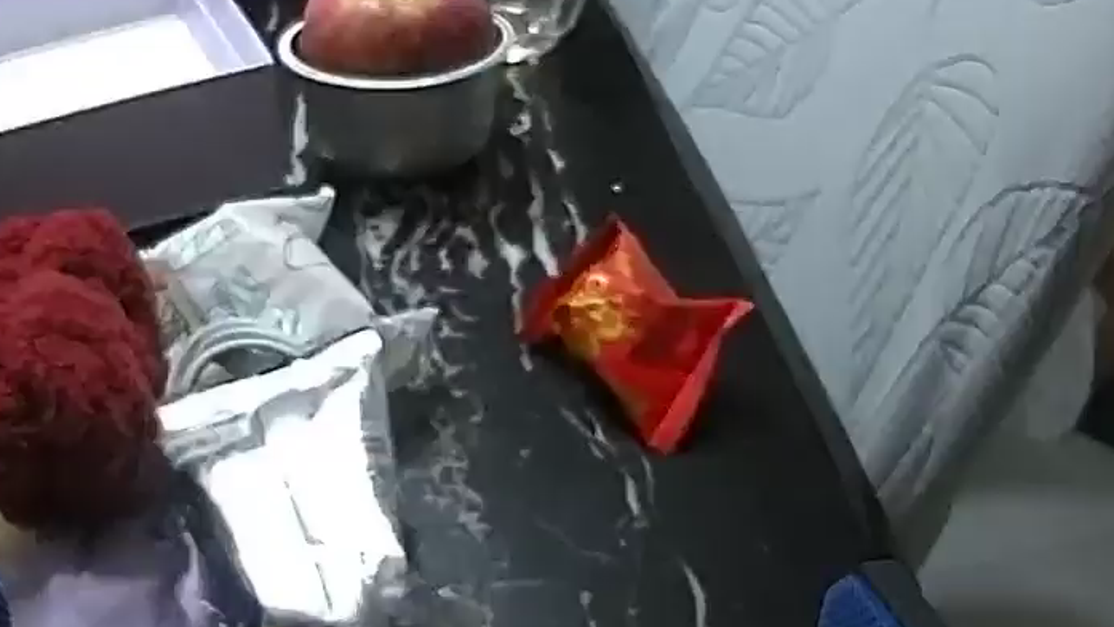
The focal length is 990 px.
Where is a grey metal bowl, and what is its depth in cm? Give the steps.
Pixel: (432, 125)
Edge pixels: (303, 99), (499, 98)
Size in pixels = √((499 − 303)² + (99 − 98)²) = 196 px
True size ≈ 7.9 cm
Depth = focal length × true size ÷ size in pixels = 990 × 7.9 ÷ 196 = 39.9 cm
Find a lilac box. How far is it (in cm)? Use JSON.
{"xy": [15, 37], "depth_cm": 53.5}
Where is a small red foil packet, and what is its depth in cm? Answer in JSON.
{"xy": [609, 304], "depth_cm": 30.2}
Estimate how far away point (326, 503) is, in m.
0.227
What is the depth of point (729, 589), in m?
0.250
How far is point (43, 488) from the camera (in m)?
0.210
